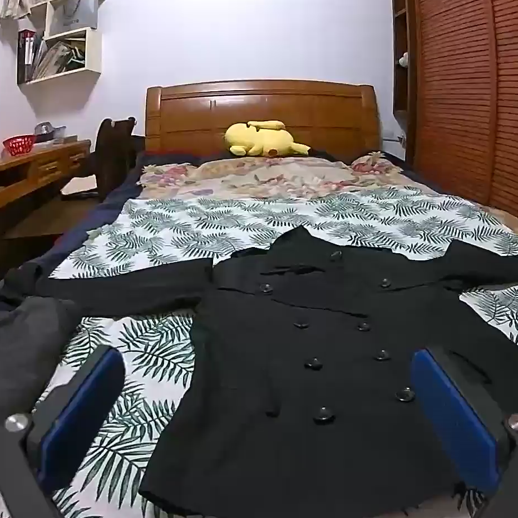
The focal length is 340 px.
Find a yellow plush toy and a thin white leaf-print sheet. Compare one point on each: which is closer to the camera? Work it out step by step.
Yellow plush toy: pixel (265, 139), depth ~ 183.0 cm
Thin white leaf-print sheet: pixel (228, 220), depth ~ 103.5 cm
Depths: 103.5 < 183.0
Closer to the camera: thin white leaf-print sheet
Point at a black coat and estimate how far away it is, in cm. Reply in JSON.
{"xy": [306, 370], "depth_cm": 41.3}
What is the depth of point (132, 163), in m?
1.750
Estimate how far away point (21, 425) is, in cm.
6.5
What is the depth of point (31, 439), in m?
0.062
